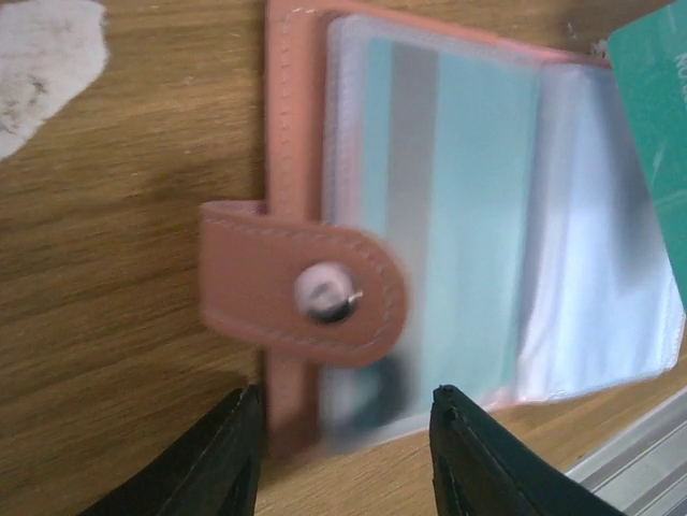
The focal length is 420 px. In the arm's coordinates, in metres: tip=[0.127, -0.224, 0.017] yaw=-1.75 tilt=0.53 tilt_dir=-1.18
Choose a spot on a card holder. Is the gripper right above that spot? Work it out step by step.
Card holder: pixel (256, 255)
Going straight down, the gripper lands at: (344, 412)
Offset right in the picture ≈ -0.020 m
Offset up in the picture ≈ 0.039 m
Picture right, in the arm's axes = (cos(yaw), sin(yaw)) = (cos(-1.75), sin(-1.75)) = (-0.178, -0.984)
Picture up, in the arm's axes = (-sin(yaw), cos(yaw)) = (0.984, -0.178)
Move = offset right · picture right + offset up · picture up = -0.020 · (-0.178, -0.984) + 0.039 · (0.984, -0.178) = (0.042, 0.013) m
New position = tip + move = (0.127, -0.224) + (0.042, 0.013) = (0.169, -0.211) m
Length of the move = √(0.042² + 0.013²) = 0.044 m
Lined up (within 0.02 m)? 0.044 ≥ 0.02, so no
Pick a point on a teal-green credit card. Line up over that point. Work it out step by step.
Teal-green credit card: pixel (647, 51)
Going straight down, the gripper lands at: (344, 412)
Offset right in the picture ≈ 0.075 m
Offset up in the picture ≈ 0.082 m
Picture right, in the arm's axes = (cos(yaw), sin(yaw)) = (cos(-1.75), sin(-1.75)) = (-0.178, -0.984)
Picture up, in the arm's axes = (-sin(yaw), cos(yaw)) = (0.984, -0.178)
Move = offset right · picture right + offset up · picture up = 0.075 · (-0.178, -0.984) + 0.082 · (0.984, -0.178) = (0.067, -0.088) m
New position = tip + move = (0.127, -0.224) + (0.067, -0.088) = (0.194, -0.312) m
Length of the move = √(0.067² + (-0.088)²) = 0.111 m
Already lined up (within 0.02 m)? 0.111 ≥ 0.02, so no
